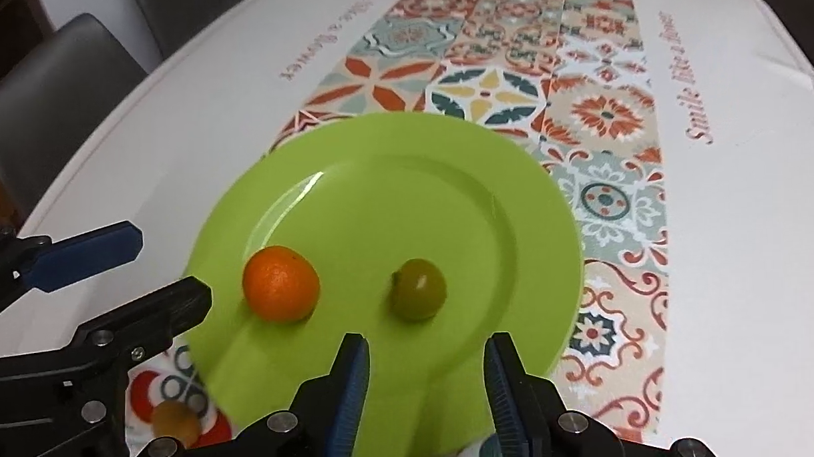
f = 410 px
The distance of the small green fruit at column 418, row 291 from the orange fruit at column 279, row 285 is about seven centimetres.
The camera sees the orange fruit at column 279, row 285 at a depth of nineteen centimetres.
